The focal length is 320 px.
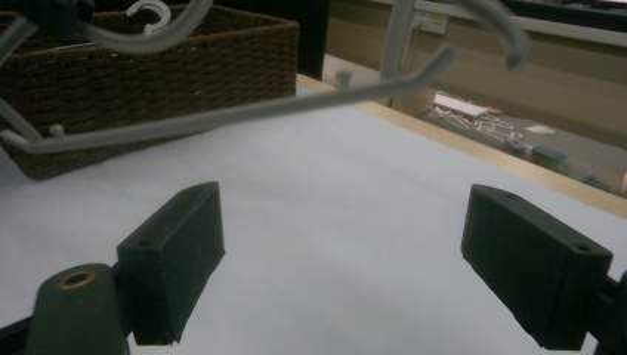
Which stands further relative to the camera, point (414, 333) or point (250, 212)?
point (250, 212)

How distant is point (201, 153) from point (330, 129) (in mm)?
184

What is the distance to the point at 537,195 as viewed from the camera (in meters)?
0.366

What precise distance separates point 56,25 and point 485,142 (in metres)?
2.034

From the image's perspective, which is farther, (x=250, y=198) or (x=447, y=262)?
(x=250, y=198)

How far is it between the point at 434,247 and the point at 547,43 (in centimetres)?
142.9

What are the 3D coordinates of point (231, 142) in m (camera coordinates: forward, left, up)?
(0.420, 0.105, 0.047)

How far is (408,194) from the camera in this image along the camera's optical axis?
35.2 centimetres

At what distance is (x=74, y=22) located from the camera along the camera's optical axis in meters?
0.197

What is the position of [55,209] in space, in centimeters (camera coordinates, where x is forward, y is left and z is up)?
(29.9, 24.1, -2.9)

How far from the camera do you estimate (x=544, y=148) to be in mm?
1748

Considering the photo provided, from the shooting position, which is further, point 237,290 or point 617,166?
point 617,166

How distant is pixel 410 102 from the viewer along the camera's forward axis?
200.7 centimetres

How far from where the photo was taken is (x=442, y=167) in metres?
0.403

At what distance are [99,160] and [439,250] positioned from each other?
373mm

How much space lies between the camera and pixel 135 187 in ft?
1.093

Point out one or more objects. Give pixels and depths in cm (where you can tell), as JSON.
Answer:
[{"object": "hanger", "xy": [244, 111]}, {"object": "basket", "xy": [170, 67], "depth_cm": 37.3}]

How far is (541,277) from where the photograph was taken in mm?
70
